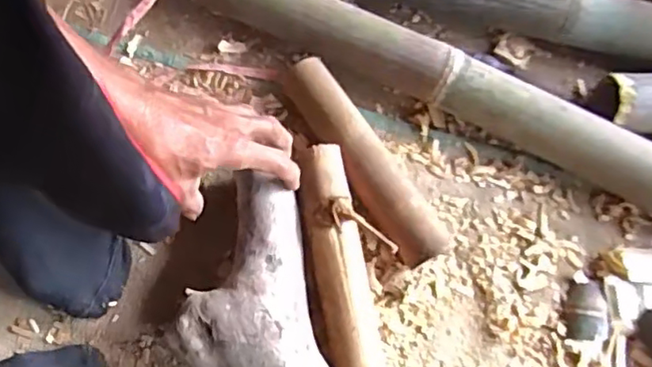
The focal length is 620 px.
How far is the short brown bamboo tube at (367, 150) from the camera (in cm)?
63.3
